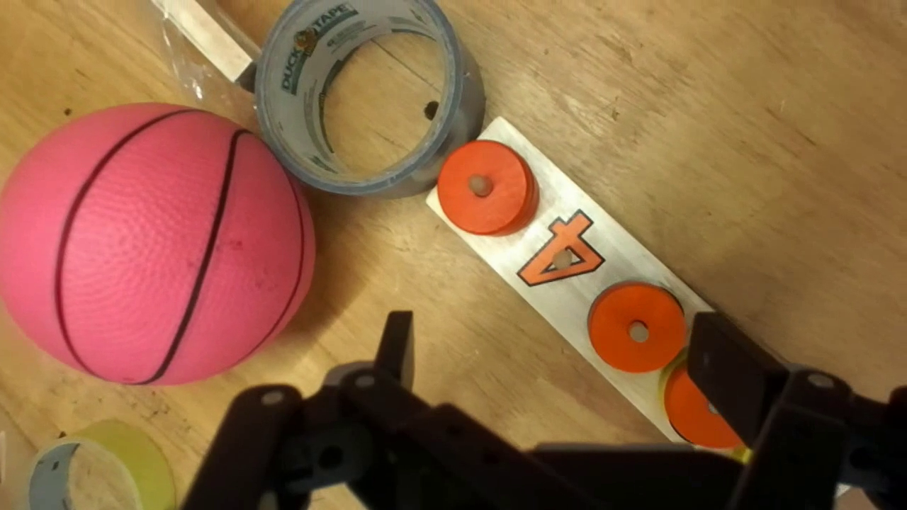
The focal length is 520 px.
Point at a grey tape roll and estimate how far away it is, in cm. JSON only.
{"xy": [322, 27], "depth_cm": 23.3}
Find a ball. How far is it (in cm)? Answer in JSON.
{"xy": [159, 238], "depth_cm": 18.1}
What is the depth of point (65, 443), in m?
0.306
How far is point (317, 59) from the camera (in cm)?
24.8
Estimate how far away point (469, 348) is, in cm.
26.1
